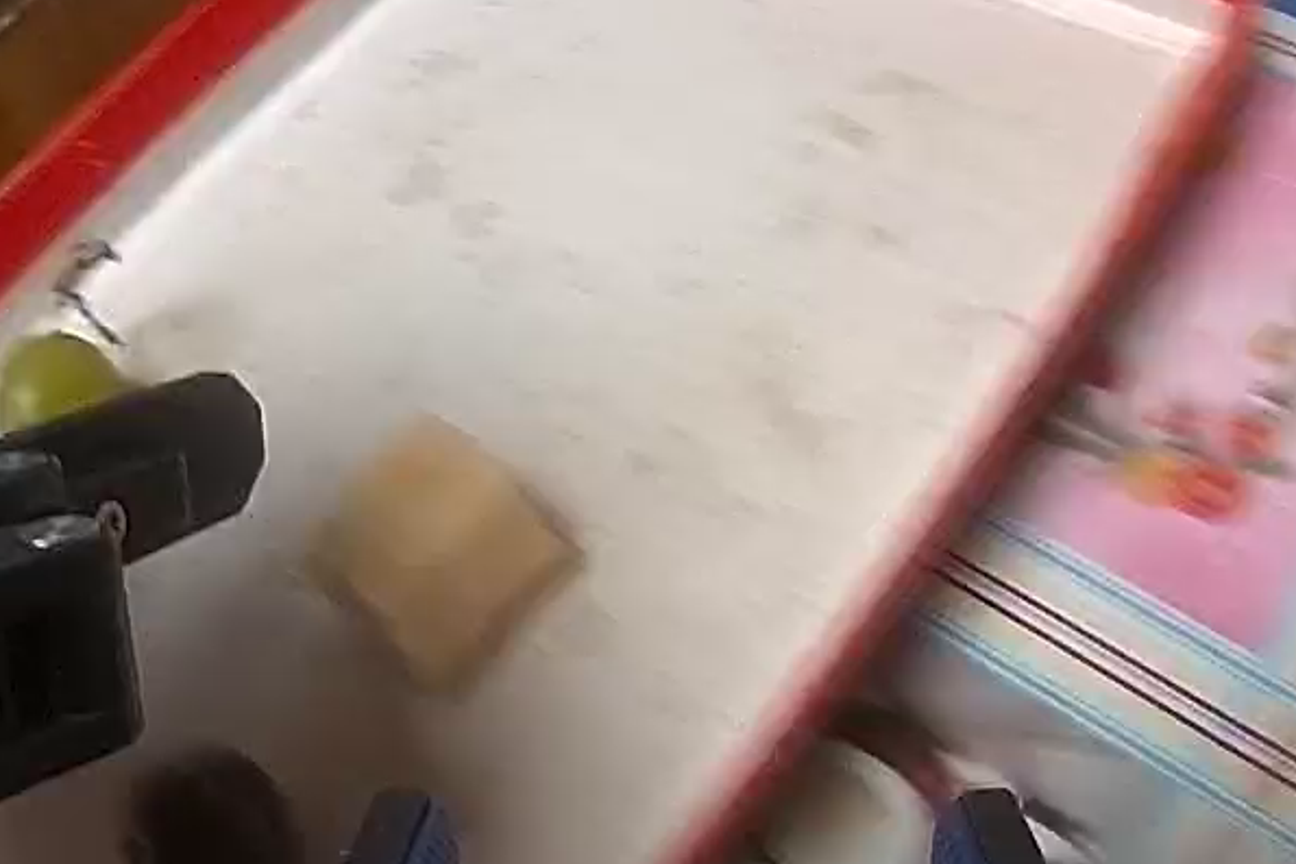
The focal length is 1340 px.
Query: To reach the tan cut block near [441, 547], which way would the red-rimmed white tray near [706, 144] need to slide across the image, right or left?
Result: left
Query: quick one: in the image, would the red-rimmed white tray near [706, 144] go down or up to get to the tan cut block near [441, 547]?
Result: down
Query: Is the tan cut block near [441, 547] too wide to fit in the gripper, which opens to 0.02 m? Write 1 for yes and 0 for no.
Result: 1
